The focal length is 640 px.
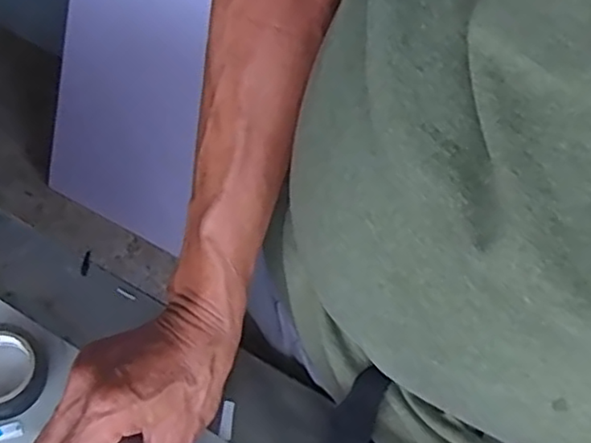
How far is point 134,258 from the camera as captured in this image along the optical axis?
128.5 cm

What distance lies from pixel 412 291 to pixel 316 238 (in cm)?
5.5

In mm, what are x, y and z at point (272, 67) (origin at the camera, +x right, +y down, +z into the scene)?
(-13, -84, 357)

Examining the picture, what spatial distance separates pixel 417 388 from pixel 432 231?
3.27 inches

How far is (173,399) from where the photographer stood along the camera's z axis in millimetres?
340

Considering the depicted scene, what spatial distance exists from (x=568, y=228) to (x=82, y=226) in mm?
1215

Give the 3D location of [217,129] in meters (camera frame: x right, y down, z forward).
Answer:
(-0.045, -0.052, 0.365)

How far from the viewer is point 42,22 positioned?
5.207 ft

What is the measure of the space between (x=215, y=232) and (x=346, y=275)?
0.096m

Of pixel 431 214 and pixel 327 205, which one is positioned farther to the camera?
pixel 327 205

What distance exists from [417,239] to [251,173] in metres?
0.132

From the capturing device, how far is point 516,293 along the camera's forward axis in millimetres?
230

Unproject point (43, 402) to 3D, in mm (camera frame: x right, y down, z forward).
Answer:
(-161, 116, 392)

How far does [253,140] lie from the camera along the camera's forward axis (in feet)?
1.191

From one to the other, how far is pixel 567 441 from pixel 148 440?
0.677 feet

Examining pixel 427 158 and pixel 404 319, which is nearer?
pixel 427 158

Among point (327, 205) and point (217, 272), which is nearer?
point (327, 205)

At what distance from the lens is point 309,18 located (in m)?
0.361

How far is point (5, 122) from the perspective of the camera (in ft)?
4.684

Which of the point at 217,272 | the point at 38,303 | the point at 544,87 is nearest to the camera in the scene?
the point at 544,87

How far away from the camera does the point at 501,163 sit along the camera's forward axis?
0.228 metres

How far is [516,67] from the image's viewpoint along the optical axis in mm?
234

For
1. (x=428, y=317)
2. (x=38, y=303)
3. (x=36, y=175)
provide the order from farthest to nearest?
(x=36, y=175), (x=38, y=303), (x=428, y=317)
